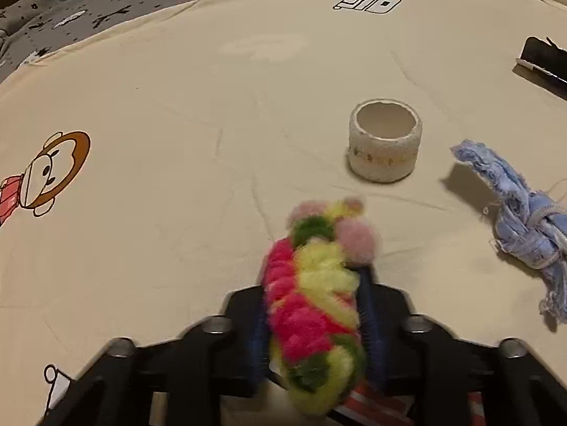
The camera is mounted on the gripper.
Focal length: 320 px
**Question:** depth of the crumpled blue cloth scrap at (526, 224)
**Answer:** 11.0 centimetres

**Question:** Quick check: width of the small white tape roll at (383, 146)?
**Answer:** 3.2 centimetres

